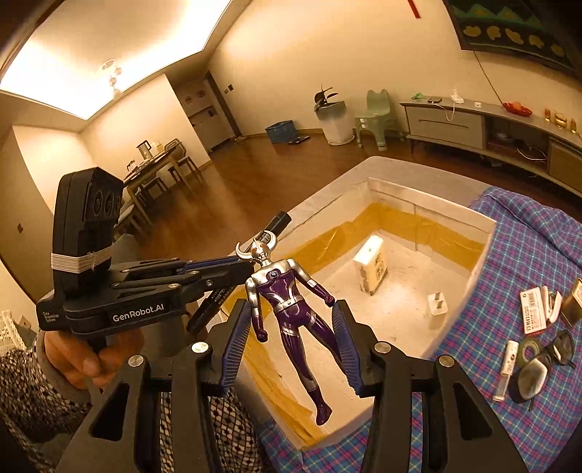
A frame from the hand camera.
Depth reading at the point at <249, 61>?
261.4 cm
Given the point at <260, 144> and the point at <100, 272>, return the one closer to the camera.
the point at <100, 272>
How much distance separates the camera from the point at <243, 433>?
19.2 cm
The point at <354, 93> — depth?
180.4 cm
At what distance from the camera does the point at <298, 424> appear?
14.9 cm
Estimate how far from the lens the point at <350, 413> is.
20.6 cm
